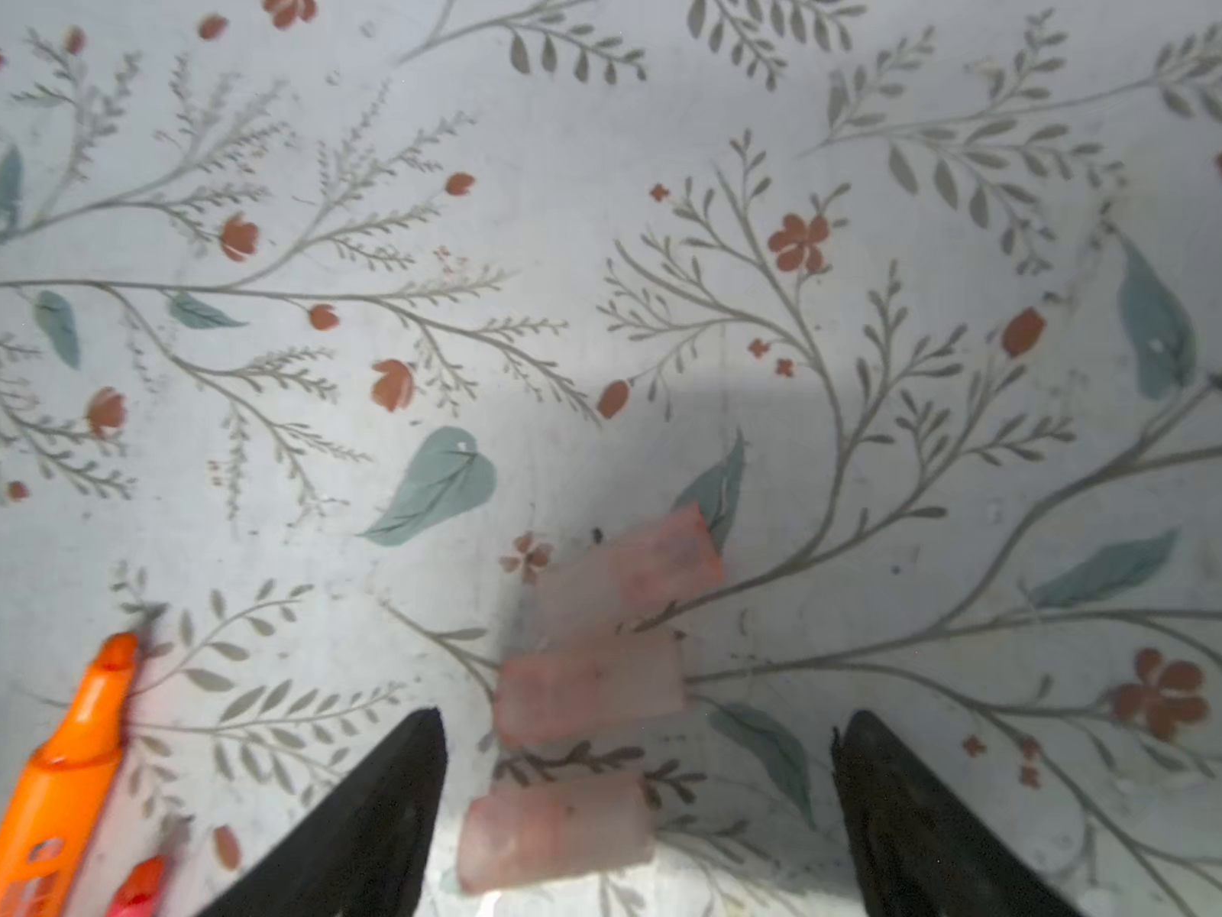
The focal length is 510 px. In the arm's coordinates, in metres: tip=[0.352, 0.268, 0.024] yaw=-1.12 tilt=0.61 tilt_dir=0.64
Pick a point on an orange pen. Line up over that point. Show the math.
Orange pen: at (55, 807)
Spot straight below the gripper: (656, 721)
Error right in the picture ≈ -0.129 m
Error up in the picture ≈ -0.020 m
Picture right, in the arm's axes = (cos(yaw), sin(yaw)) = (cos(-1.12), sin(-1.12)) = (0.436, -0.900)
Picture up, in the arm's axes = (-sin(yaw), cos(yaw)) = (0.900, 0.436)
Move = error right × picture right + error up × picture up = -0.129 × (0.436, -0.900) + (-0.020) × (0.900, 0.436) = (-0.074, 0.107) m
Target = tip + move = (0.352, 0.268) + (-0.074, 0.107) = (0.278, 0.375) m
Length of the move = √((-0.074)² + 0.107²) = 0.130 m
Lined up already (within 0.02 m)? 0.130 ≥ 0.02, so no
